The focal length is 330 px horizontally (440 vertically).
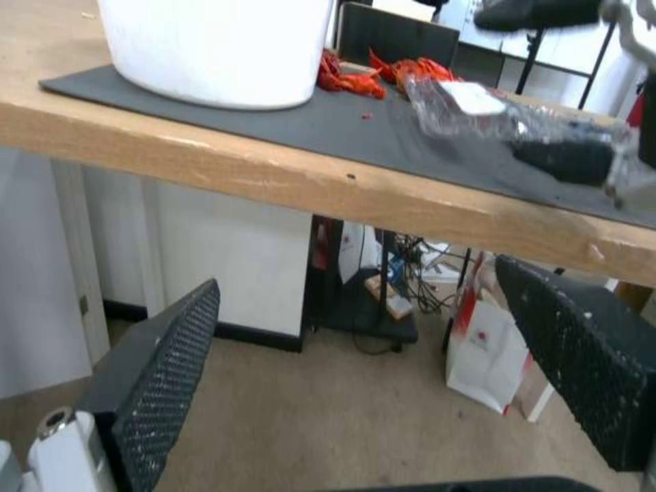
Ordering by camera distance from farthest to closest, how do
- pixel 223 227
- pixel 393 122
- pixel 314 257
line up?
pixel 314 257, pixel 223 227, pixel 393 122

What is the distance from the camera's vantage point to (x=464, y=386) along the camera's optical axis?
1.137 meters

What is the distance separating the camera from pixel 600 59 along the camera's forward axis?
2313 mm

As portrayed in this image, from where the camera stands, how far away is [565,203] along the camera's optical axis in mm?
252

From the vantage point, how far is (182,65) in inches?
9.73

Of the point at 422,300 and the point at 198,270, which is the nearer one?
the point at 198,270

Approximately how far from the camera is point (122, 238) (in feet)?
3.310

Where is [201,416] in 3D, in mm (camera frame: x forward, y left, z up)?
(935, 345, -351)

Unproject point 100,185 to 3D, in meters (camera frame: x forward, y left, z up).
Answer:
(0.941, 0.634, 0.139)

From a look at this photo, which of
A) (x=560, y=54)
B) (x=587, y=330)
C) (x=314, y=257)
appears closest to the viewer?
(x=587, y=330)

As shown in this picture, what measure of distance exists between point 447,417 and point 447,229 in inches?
39.21

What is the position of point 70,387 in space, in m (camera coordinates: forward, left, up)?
(0.988, 0.757, -0.306)

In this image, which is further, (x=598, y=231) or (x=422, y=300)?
(x=422, y=300)

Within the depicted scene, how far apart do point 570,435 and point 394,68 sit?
1163 mm

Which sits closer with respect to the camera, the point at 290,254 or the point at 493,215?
the point at 493,215

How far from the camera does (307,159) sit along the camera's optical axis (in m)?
0.227

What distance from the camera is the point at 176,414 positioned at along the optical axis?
8.9 centimetres

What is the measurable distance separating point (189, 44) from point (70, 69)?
123mm

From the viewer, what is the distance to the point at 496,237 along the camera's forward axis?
224 mm

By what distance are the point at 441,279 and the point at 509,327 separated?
0.622m

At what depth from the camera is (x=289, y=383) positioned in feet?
3.475

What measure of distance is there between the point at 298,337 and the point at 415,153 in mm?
925

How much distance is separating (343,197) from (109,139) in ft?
0.496
